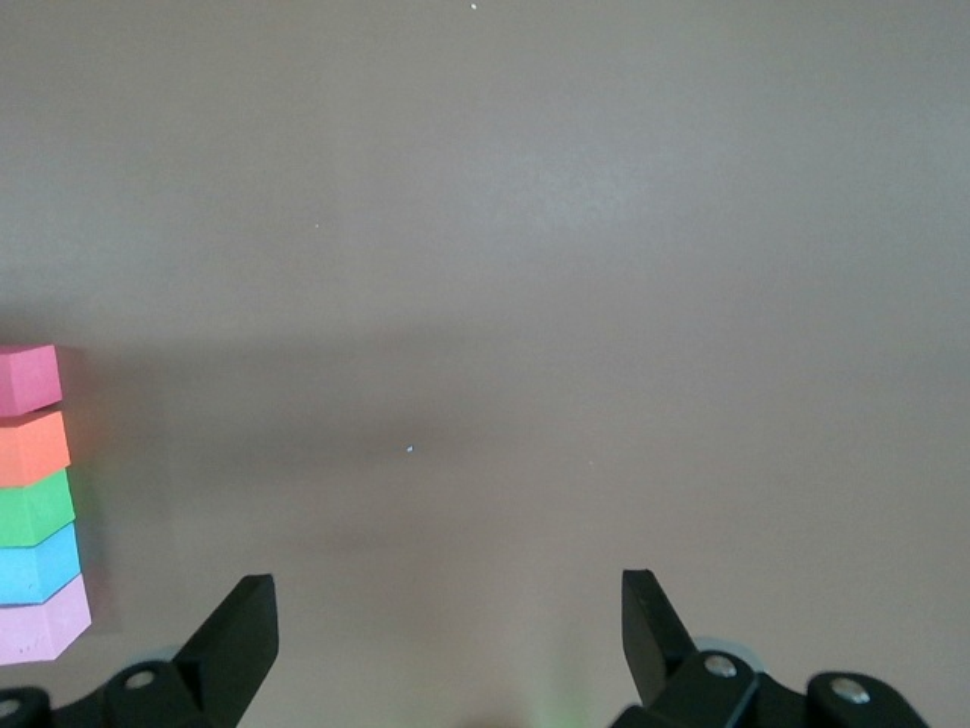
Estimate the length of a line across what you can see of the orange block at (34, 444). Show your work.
Actual size: about 6.8 cm
Endpoints: (34, 413), (34, 481)
Apparent size = 481 - 413 = 68 px
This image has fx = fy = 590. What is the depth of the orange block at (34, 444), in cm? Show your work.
Depth = focal length * actual size / apparent size = 590 * 6.8 / 68 = 59.0 cm
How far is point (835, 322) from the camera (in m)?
0.609
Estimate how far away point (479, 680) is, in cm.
68.9
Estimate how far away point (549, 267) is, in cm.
59.5
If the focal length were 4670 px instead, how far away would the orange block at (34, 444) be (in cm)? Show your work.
Depth = focal length * actual size / apparent size = 4670 * 6.8 / 68 = 467.0 cm
